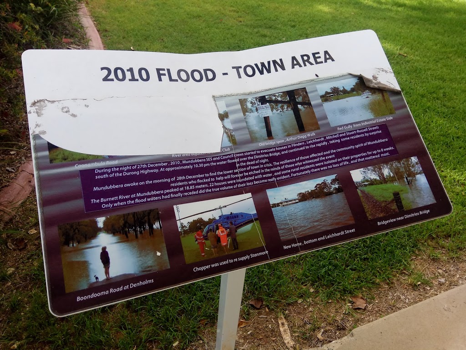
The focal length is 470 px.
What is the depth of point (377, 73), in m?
1.202
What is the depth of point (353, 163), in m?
1.125
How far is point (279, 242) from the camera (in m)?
1.045
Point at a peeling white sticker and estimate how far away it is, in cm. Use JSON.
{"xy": [173, 89], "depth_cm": 109.2}
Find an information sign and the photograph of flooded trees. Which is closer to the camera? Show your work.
Information sign: at (215, 161), depth ≈ 105.6 cm
Photograph of flooded trees: at (111, 249), depth ≈ 95.4 cm
Compare the depths: 95.4 < 105.6
Answer: photograph of flooded trees
